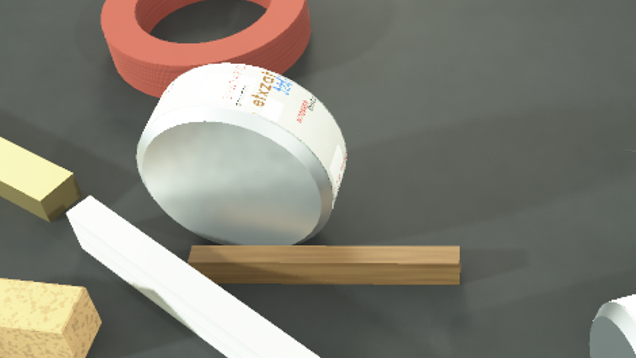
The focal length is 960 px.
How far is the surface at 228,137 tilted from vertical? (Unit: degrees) 0°.
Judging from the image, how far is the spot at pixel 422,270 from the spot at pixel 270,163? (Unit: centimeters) 7.9 centimeters.
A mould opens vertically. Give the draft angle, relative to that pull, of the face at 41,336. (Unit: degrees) 2°.
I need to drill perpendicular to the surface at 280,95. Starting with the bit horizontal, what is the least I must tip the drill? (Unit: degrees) 60°.
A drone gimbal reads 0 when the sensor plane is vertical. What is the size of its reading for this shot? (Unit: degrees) 44°.
